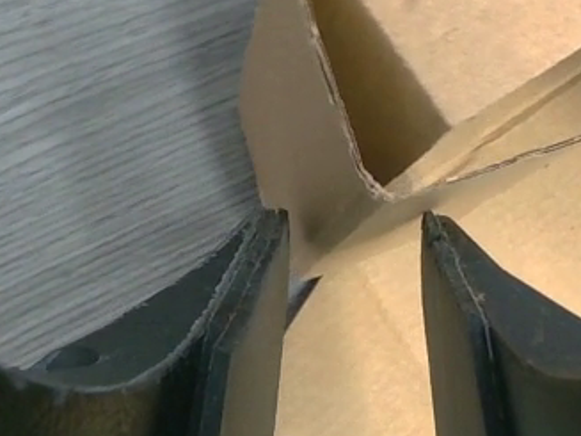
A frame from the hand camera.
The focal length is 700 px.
Compute the depth of pixel (114,72) in camera coordinates. Answer in mm. No need to be exact.

194mm

Camera distance of pixel (59,146) in mm? No need to be exact.

189mm

Compute the depth of pixel (398,214) in camera coordinates. Answer in mm. No need to be exact.

153mm

If I'm looking through this camera, how far away is pixel (551,347) in mm? No need to be exact.

75mm

In the actual world, pixel (398,214) is how far from pixel (114,72) in mm? No need to be exact.

91mm

At what distance from the camera does pixel (494,246) appear in mm? No need to be exact.

216mm

